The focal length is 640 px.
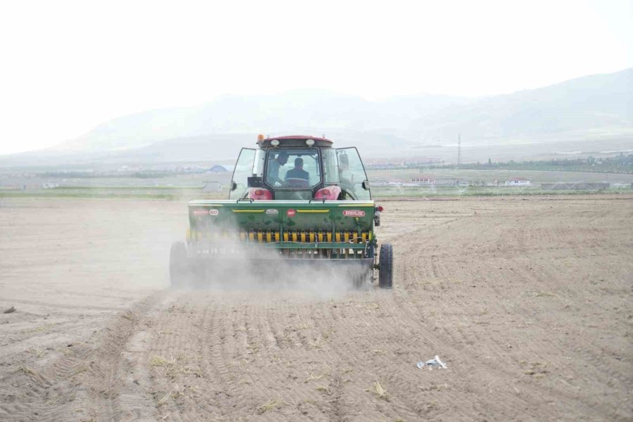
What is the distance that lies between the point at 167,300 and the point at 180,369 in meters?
3.54

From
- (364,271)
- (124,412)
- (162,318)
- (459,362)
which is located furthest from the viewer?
(364,271)

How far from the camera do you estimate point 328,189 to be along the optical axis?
1154cm

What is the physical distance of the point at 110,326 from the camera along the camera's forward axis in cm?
805

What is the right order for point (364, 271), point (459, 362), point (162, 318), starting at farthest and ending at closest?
point (364, 271), point (162, 318), point (459, 362)

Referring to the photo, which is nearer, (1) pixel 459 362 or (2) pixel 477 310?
(1) pixel 459 362

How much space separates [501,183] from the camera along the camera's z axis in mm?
41188

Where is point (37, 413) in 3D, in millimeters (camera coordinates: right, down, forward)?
(-2343, 1705, 5410)

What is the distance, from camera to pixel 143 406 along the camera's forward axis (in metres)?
5.54

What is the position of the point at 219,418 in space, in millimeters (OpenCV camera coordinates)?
(-796, 1699, 5262)

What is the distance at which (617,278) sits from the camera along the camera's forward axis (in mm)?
10516

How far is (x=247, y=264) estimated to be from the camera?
10477mm

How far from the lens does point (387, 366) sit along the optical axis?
634 centimetres

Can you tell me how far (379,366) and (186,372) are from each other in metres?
1.90

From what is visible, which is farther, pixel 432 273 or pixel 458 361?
pixel 432 273

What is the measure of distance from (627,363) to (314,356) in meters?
3.03

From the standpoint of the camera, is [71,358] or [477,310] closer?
[71,358]

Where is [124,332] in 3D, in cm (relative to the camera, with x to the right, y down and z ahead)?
(-236, 149, 789)

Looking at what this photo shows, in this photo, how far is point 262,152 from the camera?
1219cm

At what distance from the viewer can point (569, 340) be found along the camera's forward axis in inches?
273

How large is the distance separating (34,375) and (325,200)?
20.0 ft

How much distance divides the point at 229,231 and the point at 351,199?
109 inches

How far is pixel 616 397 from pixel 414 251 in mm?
9963
